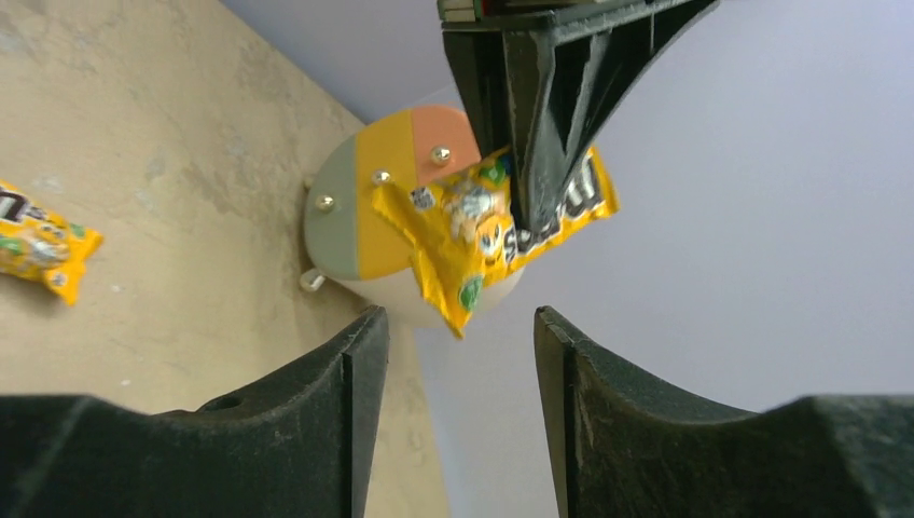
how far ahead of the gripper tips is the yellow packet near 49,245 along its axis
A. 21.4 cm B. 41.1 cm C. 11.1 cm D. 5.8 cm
C
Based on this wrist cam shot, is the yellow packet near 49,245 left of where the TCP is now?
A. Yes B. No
A
